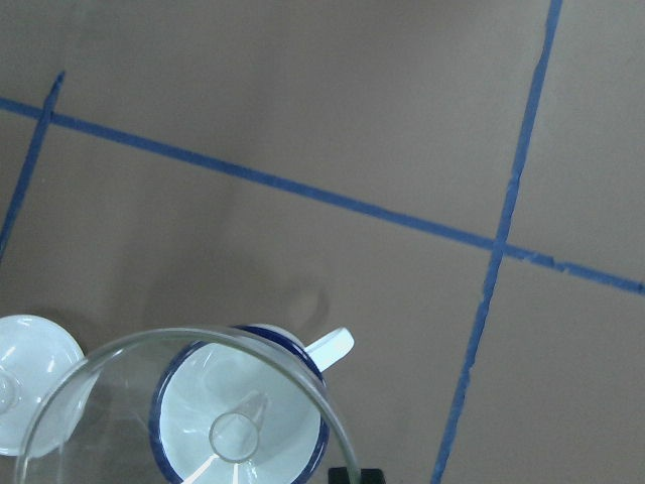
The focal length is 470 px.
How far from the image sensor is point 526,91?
1.326ft

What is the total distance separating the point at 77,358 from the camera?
1.227ft

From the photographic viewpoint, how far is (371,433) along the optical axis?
0.381m

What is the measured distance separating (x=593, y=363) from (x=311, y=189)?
0.909 ft

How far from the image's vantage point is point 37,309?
0.383 m

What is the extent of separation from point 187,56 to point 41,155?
14.8 centimetres

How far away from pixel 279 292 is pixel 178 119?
170 mm

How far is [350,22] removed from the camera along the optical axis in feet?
1.326

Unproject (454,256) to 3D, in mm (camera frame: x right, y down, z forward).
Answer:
(110, 11, 393)

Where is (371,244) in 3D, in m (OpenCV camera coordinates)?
(0.041, 0.001, 0.392)

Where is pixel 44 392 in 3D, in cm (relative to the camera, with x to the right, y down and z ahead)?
(-22.2, 11.9, 37.3)

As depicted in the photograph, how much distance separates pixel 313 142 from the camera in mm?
397

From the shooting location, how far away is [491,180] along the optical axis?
398 millimetres

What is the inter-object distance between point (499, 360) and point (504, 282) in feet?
0.211

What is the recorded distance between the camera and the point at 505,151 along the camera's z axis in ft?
1.312

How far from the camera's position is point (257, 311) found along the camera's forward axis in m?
0.386

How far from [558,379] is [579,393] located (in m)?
0.021

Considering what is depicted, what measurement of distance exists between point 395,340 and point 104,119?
1.006 feet
